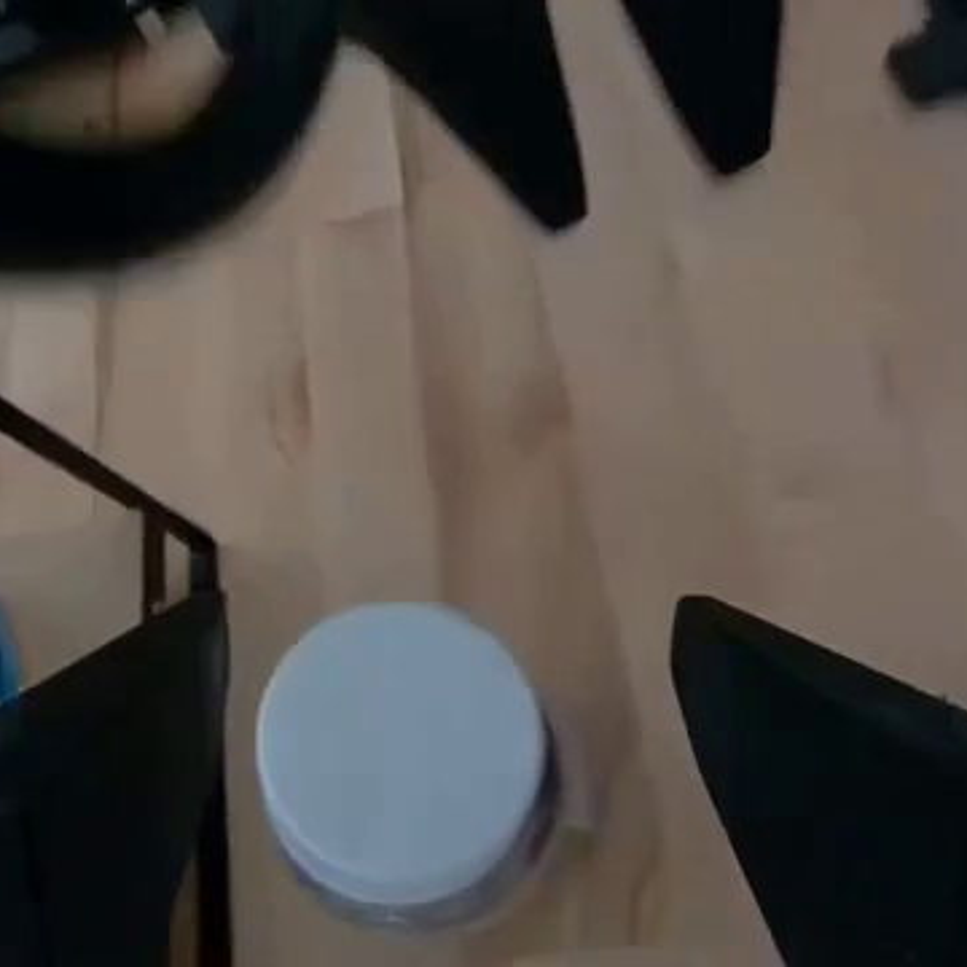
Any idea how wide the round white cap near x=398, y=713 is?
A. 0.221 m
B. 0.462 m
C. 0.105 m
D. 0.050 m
D. 0.050 m
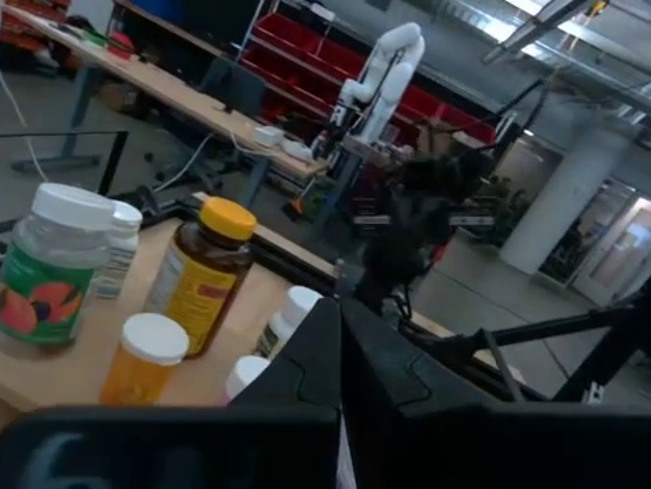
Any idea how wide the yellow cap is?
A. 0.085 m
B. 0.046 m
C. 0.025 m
B. 0.046 m
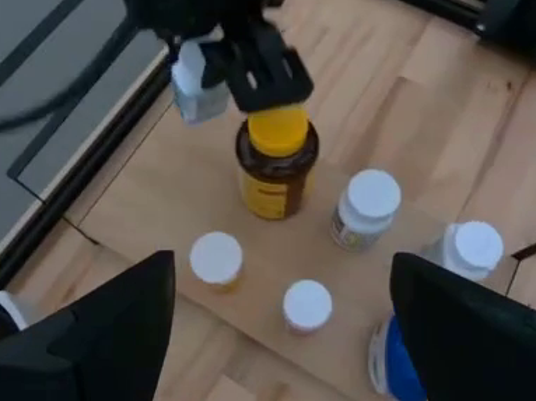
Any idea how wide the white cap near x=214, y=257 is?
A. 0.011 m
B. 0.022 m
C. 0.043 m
C. 0.043 m
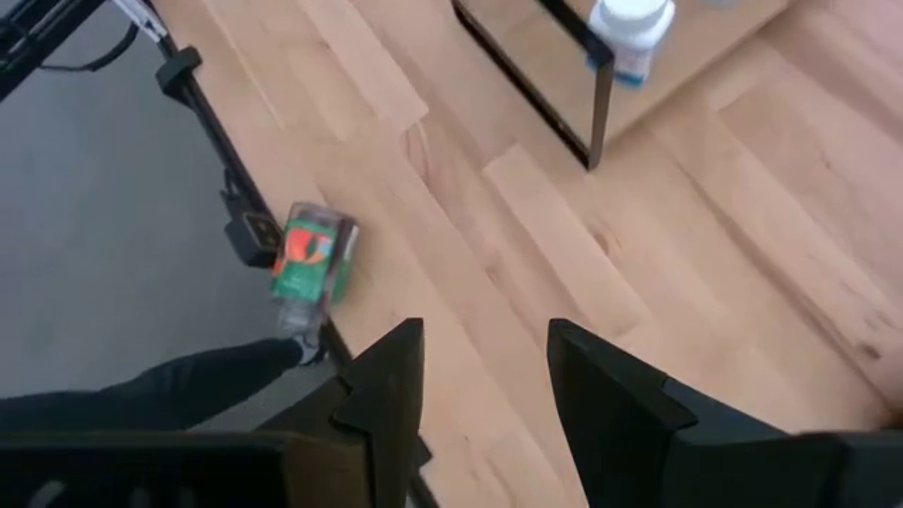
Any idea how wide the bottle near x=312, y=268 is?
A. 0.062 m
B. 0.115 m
A. 0.062 m
